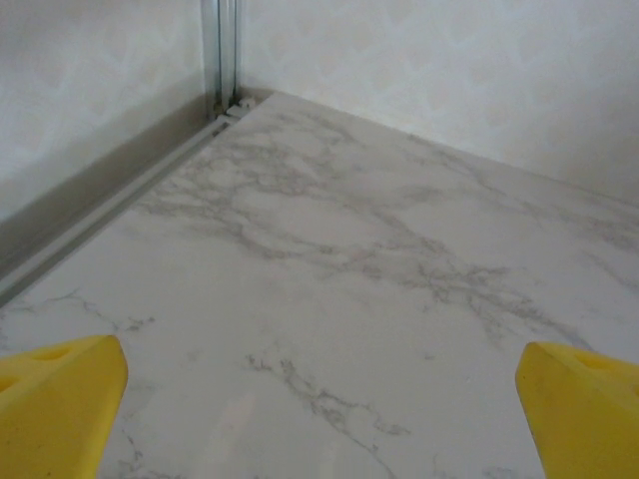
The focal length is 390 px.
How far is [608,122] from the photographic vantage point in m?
0.370

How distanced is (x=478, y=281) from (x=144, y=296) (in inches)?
9.36

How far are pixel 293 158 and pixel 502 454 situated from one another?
0.944ft

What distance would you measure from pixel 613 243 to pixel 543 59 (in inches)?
7.17

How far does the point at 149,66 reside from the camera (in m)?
0.374

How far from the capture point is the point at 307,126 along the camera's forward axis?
430 mm

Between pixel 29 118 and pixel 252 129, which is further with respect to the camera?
pixel 252 129

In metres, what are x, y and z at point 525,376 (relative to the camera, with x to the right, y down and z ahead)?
(0.050, 0.033, 0.092)

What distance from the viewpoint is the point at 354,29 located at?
40.2 centimetres

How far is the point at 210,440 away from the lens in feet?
0.632

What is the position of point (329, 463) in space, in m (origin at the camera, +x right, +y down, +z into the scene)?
(0.006, 0.112, 0.193)

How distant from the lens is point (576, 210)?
387mm

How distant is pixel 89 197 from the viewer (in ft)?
1.164

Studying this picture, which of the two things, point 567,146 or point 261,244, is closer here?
point 261,244

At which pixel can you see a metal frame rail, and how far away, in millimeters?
(110, 205), 322 millimeters

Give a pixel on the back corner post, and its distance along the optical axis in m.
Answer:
(222, 51), 0.447 m

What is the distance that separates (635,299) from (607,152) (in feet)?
0.530

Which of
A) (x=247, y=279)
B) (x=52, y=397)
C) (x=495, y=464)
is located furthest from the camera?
(x=247, y=279)

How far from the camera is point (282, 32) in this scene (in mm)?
432
